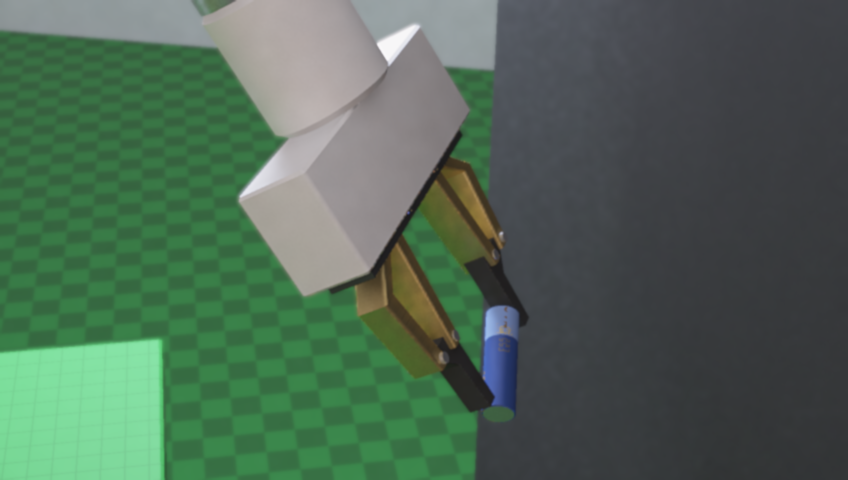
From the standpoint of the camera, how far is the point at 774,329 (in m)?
0.45

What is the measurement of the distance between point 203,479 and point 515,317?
57.45 inches

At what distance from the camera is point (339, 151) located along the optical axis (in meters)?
0.49

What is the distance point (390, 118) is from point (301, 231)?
7.2cm

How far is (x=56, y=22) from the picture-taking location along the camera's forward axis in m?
3.33

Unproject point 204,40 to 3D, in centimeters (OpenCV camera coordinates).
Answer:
(-53.4, -48.5, 329.3)

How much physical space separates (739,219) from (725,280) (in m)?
0.03

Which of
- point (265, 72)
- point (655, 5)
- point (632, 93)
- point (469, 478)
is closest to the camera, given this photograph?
point (265, 72)

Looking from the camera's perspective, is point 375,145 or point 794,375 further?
point 375,145

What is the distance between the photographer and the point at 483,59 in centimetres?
320.2

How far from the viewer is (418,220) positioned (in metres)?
2.60

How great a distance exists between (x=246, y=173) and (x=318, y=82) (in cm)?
227.6

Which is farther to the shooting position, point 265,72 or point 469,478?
point 469,478

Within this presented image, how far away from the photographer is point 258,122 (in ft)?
9.69

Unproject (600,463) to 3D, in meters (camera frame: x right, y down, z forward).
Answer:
(0.087, 0.110, 0.667)

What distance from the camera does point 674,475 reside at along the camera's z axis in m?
0.56

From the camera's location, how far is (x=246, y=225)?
2.58 metres

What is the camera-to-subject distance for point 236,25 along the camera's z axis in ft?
1.63

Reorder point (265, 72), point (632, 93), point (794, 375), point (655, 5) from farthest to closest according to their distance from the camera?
point (632, 93)
point (655, 5)
point (265, 72)
point (794, 375)

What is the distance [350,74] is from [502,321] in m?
0.14

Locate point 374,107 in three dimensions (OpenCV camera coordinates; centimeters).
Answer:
(-1.9, -5.1, 52.4)

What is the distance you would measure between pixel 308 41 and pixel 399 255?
89 mm

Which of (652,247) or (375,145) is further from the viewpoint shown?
(652,247)
